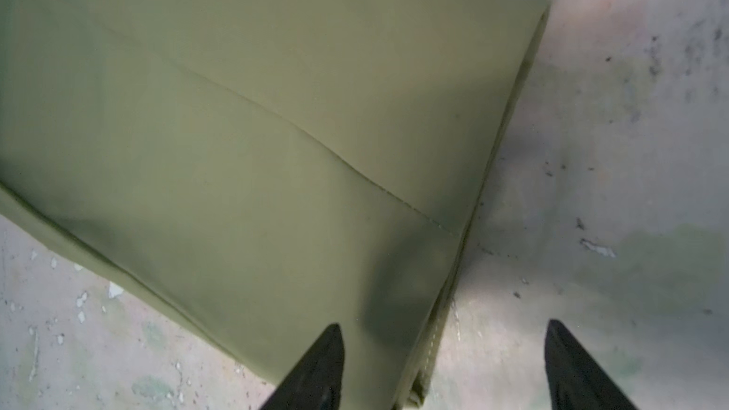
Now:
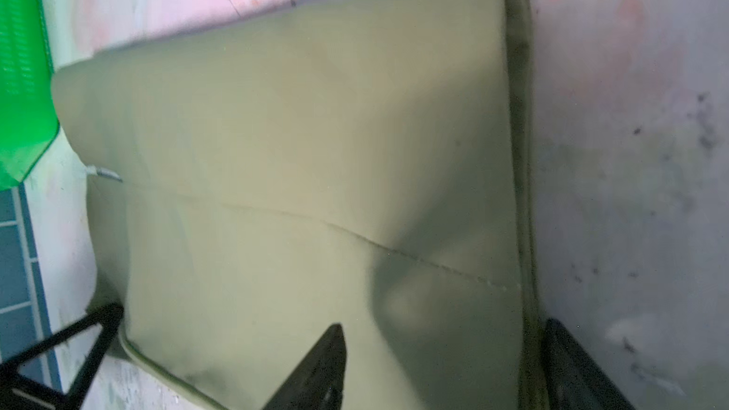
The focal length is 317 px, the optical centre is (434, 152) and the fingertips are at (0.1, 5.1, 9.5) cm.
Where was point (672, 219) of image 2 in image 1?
[623, 126]
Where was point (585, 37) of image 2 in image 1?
out of view
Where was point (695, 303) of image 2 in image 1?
[631, 189]
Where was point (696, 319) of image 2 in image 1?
[630, 200]
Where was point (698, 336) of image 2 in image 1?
[629, 212]
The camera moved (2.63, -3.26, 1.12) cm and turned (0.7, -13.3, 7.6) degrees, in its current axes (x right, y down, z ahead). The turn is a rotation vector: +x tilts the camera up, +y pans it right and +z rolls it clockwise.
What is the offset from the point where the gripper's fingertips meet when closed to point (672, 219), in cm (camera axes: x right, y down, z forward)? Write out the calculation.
Same point in image 1: (623, 126)
Lens distortion: small
Without the rotation = (623, 126) rotated by (-0.7, 13.3, -7.6) degrees = (734, 90)
Parallax in y = 90 - 219 = -129 px
Pixels from centre = 90 - 152 = -62 px
Depth = (focal length · move down - pixels from centre · move ahead) / parallax = (317 · (-3.26) - (-62) · 1.12) / (-129) = (-1033.42 - (-69.44)) / (-129) = -963.98 / (-129) = 7.5 cm
Right of the camera = (x - centre x) · depth / focal length = (672 - 434) · 7.5 / 317 = 5.6 cm
Down from the camera = (y - centre y) · depth / focal length = (219 - 152) · 7.5 / 317 = 1.6 cm
From the fingertips = (right, down, depth) - fingertips = (5.6, 1.6, 7.5) - (0.1, 5.1, 9.5) = (5.5, -3.5, -2.0) cm
If I closed now, would that point be between the fingertips? no
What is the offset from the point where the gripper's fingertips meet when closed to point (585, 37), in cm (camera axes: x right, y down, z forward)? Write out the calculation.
Same point in image 1: out of view, so can't triangulate
Estimated depth ≈ 8.6 cm
Right of the camera ≈ 4.1 cm
Down from the camera ≈ -2.9 cm
From the fingertips = (right, down, depth) - fingertips = (4.1, -2.9, 8.6) - (0.1, 5.1, 9.5) = (4.0, -8.0, -0.9) cm
If I closed now, would that point be between the fingertips? no
